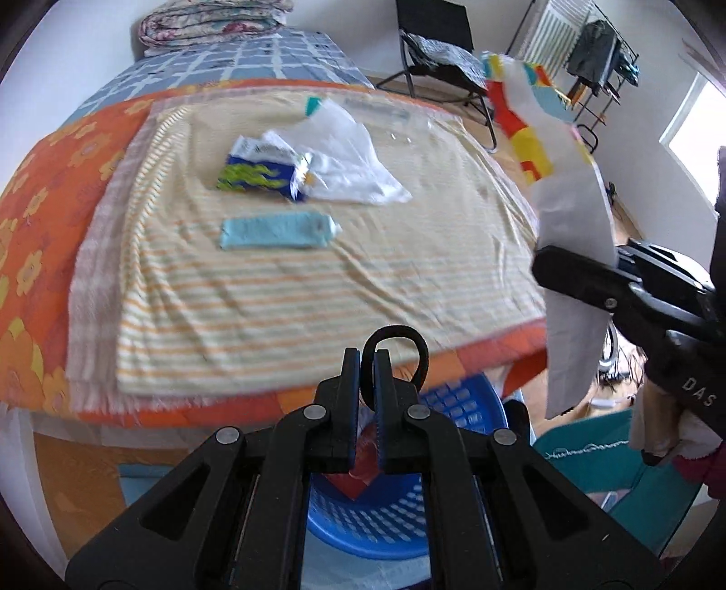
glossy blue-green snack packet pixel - (258, 174)
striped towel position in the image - (295, 282)
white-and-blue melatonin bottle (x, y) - not in this picture
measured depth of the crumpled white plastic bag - 31 centimetres
